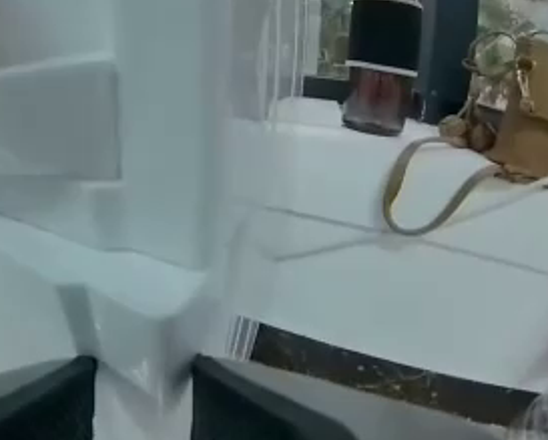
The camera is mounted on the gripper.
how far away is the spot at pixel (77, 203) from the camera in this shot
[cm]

The spot at pixel (77, 203) has a depth from the camera of 8.5cm.

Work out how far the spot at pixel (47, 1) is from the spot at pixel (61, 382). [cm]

The distance separating the spot at pixel (47, 1) and the spot at pixel (61, 382) is roughly 13.4cm.

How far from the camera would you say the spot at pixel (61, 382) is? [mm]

The spot at pixel (61, 382) has a depth from the camera of 68mm.

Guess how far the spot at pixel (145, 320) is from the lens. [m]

The spot at pixel (145, 320) appears at a camera distance of 0.079m.

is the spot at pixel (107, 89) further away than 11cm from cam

nope

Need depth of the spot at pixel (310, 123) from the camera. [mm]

The depth of the spot at pixel (310, 123) is 405mm.

